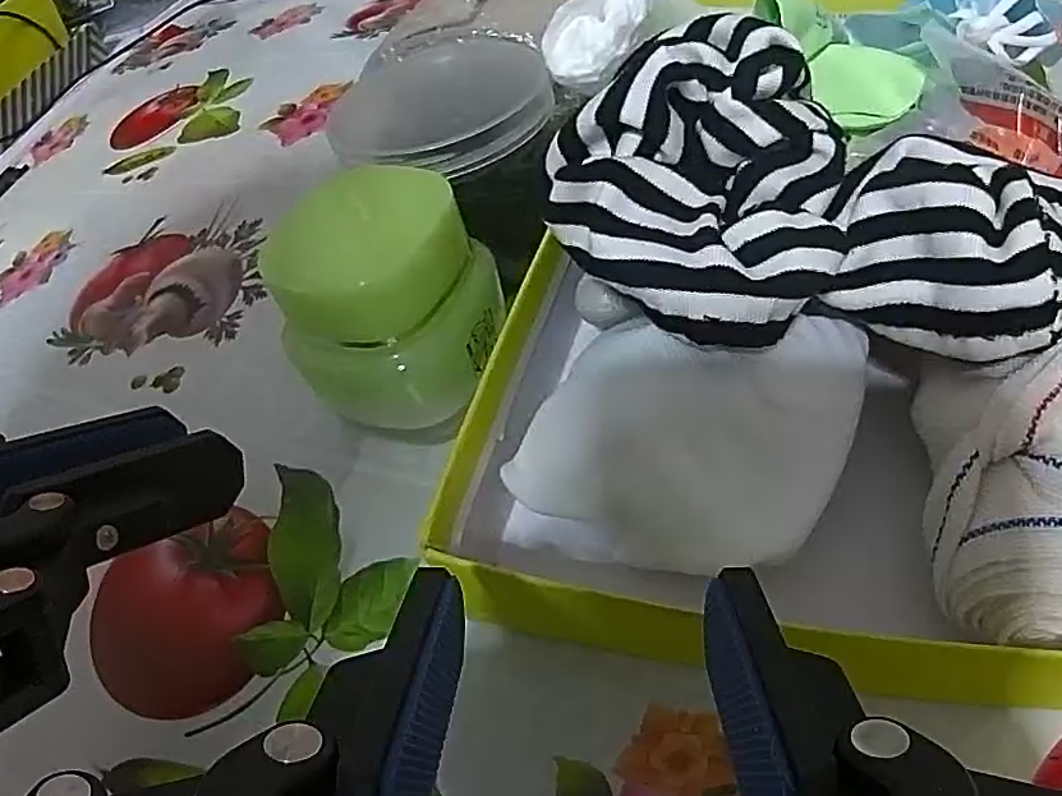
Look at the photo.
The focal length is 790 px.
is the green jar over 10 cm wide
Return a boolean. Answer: false
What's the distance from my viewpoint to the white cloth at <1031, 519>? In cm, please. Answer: 12.2 cm
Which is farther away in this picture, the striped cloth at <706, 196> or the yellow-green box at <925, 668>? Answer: the striped cloth
